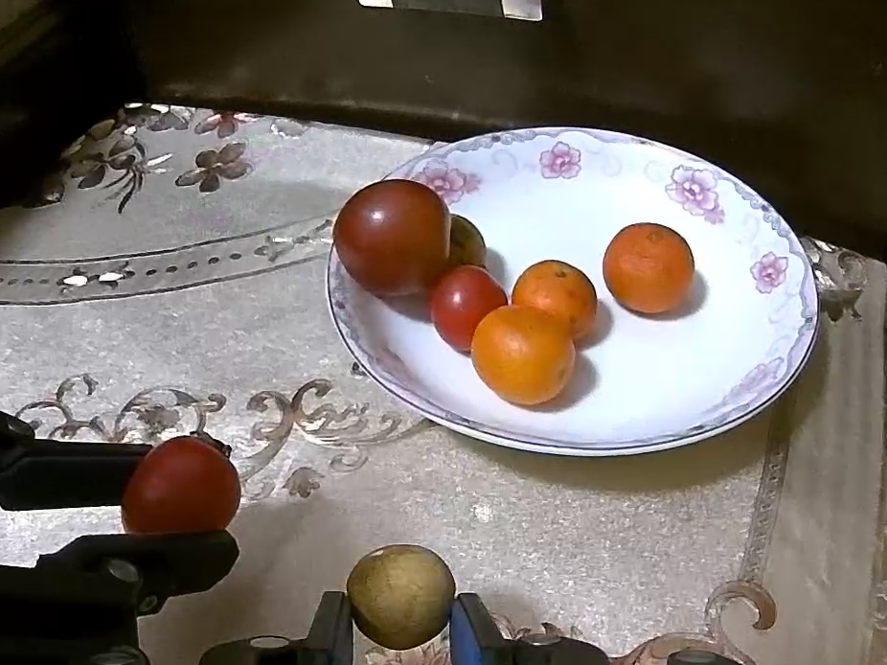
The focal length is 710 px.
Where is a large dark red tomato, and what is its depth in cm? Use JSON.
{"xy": [396, 223], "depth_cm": 23.5}
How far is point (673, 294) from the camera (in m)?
0.243
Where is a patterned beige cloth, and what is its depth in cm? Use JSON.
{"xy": [875, 543], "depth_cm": 19.6}
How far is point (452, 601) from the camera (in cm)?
13.8
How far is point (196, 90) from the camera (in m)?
0.391
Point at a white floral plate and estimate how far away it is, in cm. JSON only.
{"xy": [650, 383], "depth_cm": 23.9}
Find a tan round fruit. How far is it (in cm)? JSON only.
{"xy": [400, 591], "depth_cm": 13.5}
